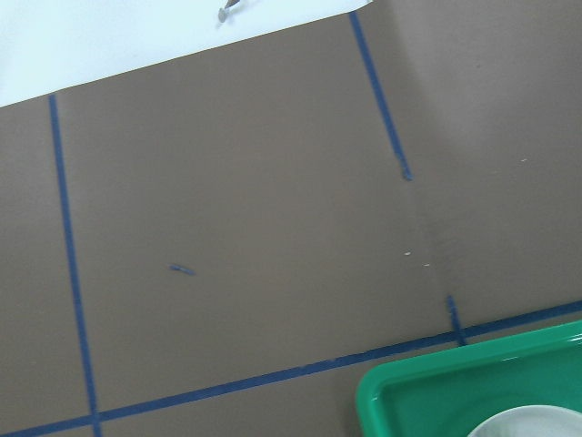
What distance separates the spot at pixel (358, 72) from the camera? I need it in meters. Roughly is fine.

0.51 m

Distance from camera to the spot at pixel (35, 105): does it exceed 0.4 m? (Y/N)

Y

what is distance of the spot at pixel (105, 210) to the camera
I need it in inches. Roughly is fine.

20 in

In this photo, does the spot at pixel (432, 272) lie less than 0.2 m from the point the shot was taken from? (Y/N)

N

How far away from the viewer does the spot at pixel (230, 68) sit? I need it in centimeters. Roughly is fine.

53 cm

